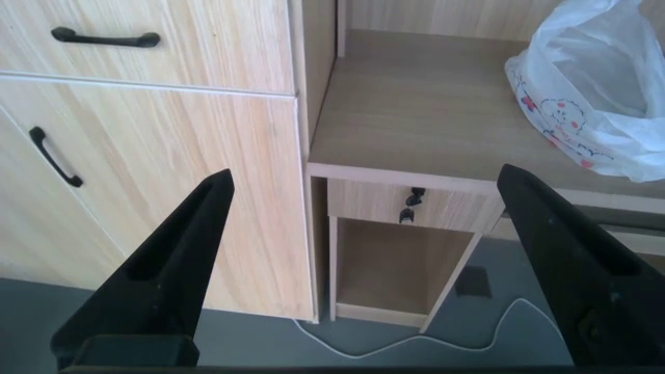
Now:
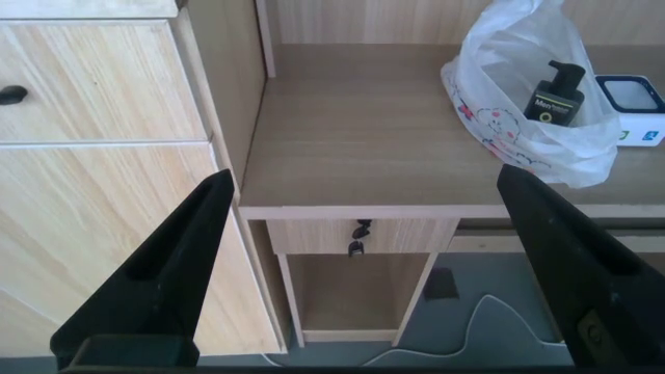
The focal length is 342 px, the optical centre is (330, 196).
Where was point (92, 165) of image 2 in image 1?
[193, 109]
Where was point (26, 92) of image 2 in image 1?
[159, 39]
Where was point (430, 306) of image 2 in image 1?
[461, 301]
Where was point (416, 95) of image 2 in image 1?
[477, 84]
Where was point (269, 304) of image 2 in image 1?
[312, 268]
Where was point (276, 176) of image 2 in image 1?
[342, 140]
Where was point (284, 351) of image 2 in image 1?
[316, 321]
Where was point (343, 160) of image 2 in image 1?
[403, 134]
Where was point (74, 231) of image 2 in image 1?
[163, 170]
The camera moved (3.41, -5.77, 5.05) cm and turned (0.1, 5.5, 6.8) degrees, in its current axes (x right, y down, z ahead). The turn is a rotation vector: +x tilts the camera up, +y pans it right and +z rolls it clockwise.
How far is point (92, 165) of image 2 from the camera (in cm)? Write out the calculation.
In image 1: (193, 109)
Lens distortion: small
Without the rotation = (193, 109) rotated by (-0.1, -5.5, -6.8) degrees = (143, 125)
Disparity in x = 143 - 92 = 51 px
Pixels from centre = 143 - 330 = -187 px
Depth = (focal length * move right - pixels from centre * move ahead) / disparity = (342 * 3.41 - (-187) * 5.05) / 51 = (1166.22 - (-944.35)) / 51 = 2110.57 / 51 = 41.4 cm
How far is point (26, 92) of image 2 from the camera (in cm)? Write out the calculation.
In image 1: (159, 39)
Lens distortion: small
Without the rotation = (159, 39) rotated by (-0.1, -5.5, -6.8) degrees = (97, 55)
Disparity in x = 97 - 26 = 71 px
Pixels from centre = 97 - 330 = -233 px
Depth = (focal length * move right - pixels from centre * move ahead) / disparity = (342 * 3.41 - (-233) * 5.05) / 71 = (1166.22 - (-1176.65)) / 71 = 2342.87 / 71 = 33.0 cm
